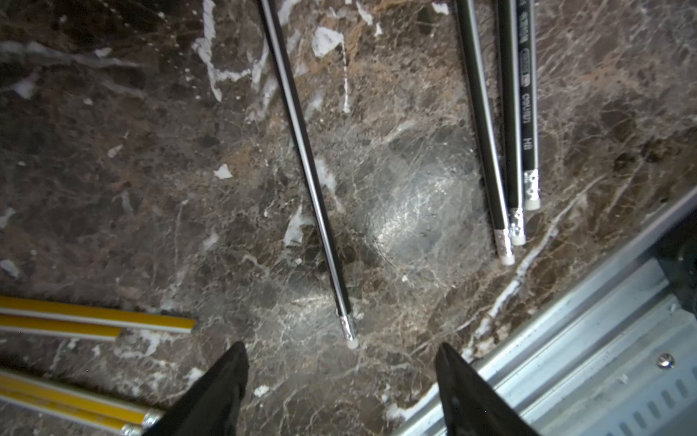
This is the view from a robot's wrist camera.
the surface at (x=533, y=201) z distance from camera ... 0.125 m
Euclidean the surface at (x=533, y=201)–the surface at (x=139, y=402) ... 0.234 m
closer to viewer the surface at (x=221, y=402) vs the surface at (x=139, y=402) ... the surface at (x=221, y=402)
the surface at (x=547, y=371) / the surface at (x=221, y=402) distance ... 0.190 m
depth of the surface at (x=483, y=144) ... 0.119 m
d(the surface at (x=224, y=344), the surface at (x=63, y=408)) ... 0.085 m
the surface at (x=547, y=371) distance from viewpoint ... 0.155 m
the surface at (x=63, y=408) camera range ... 0.126 m
